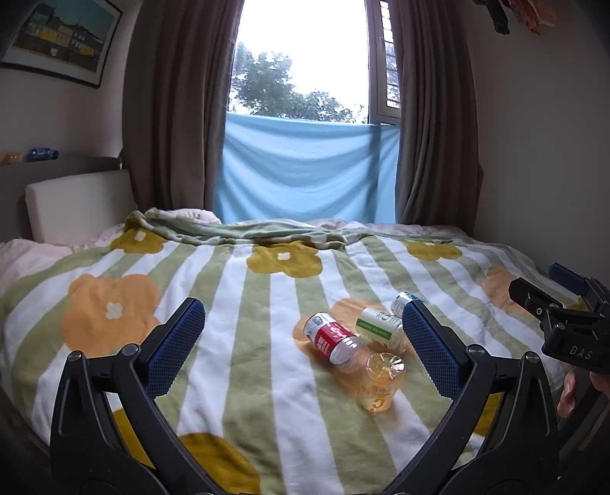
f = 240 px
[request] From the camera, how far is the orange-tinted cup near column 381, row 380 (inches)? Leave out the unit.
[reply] 10.5
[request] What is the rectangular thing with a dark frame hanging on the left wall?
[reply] It is a framed picture showing buildings.
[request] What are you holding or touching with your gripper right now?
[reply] My gripper is open and isn't holding anything.
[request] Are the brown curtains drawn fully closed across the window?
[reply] No, they're open.
